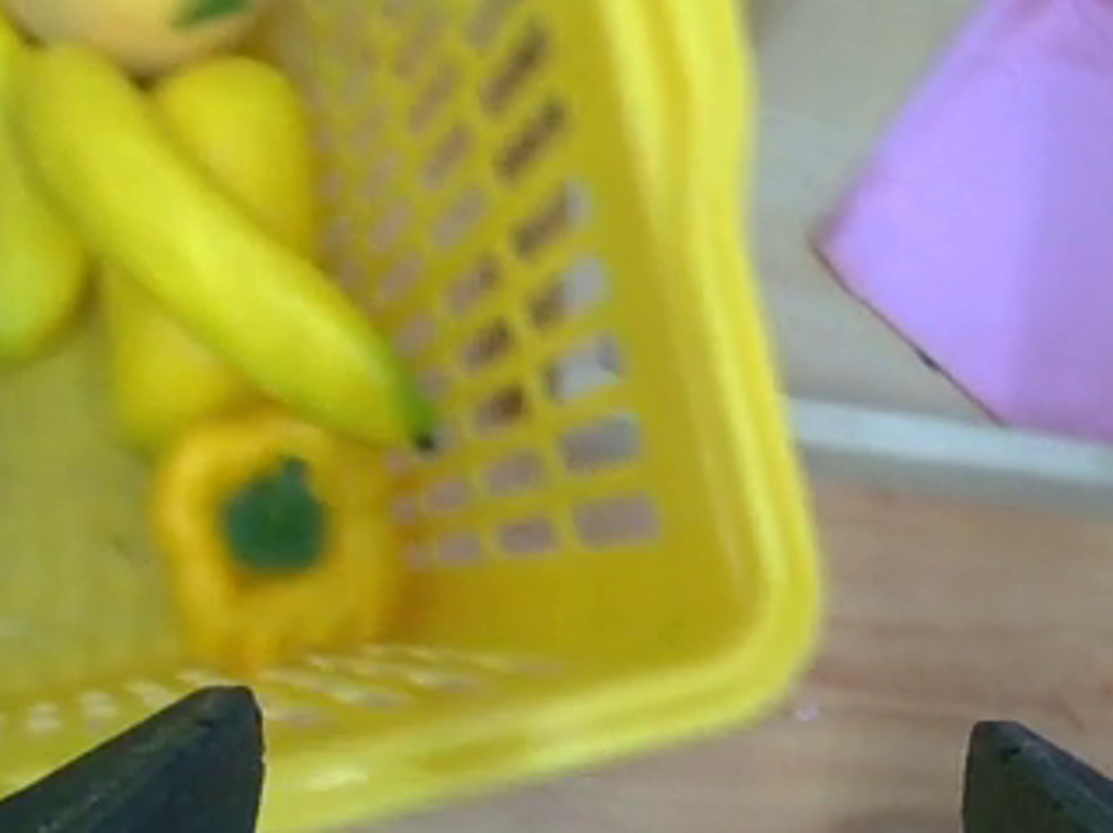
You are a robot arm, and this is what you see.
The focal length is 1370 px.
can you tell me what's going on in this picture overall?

a yellow plastic basket holds some yellow produce, including a long banana-like one and a round one with a green top. a flat purple item lies off to the right, and there's a wood-look surface at the bottom right. two dark gripper tips poke in at the bottom edge.

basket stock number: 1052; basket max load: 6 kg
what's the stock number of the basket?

1052

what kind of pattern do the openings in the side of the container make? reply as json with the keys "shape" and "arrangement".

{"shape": "small rectangles", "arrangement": "rows in a grid"}

Can I get the width of the banana @ (x=187, y=236)? Use a full sentence.

The breadth of the banana @ (x=187, y=236) is about 0.033 m.

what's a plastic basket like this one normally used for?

holding and carrying things

Please compare the yellow basket @ (x=680, y=309) and the yellow pepper @ (x=267, y=523) and say which is nearer to the camera. Use a full sentence.

Of the yellow basket @ (x=680, y=309) and the yellow pepper @ (x=267, y=523), nearest the camera position is the yellow basket.

